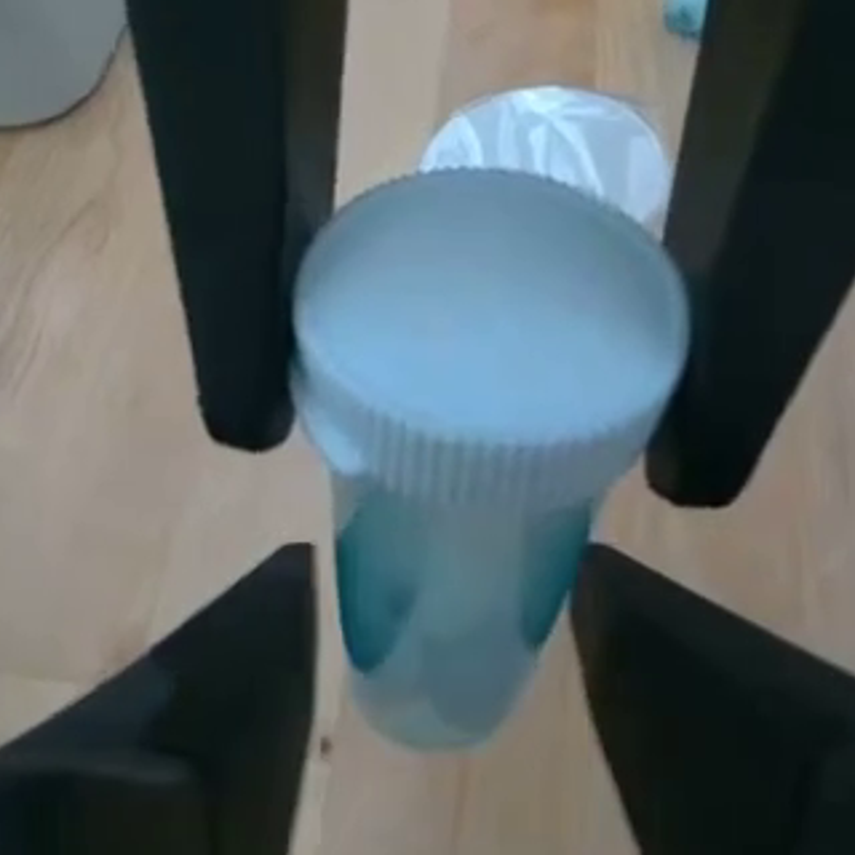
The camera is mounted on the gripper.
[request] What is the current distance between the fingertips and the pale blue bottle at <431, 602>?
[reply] 1.5in
